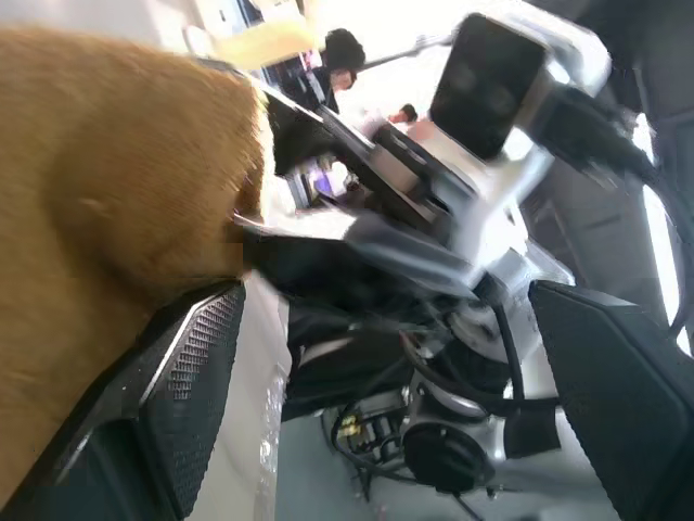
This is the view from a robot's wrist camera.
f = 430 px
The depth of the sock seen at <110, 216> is 8cm.
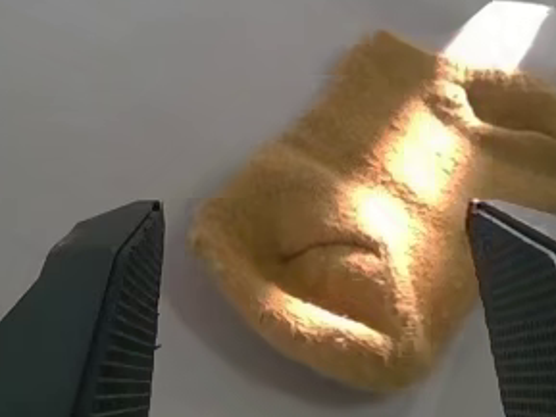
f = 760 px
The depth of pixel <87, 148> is 20cm.
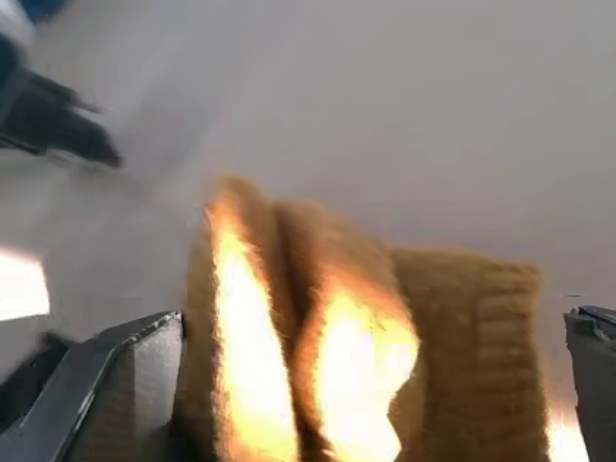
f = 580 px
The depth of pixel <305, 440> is 8cm.
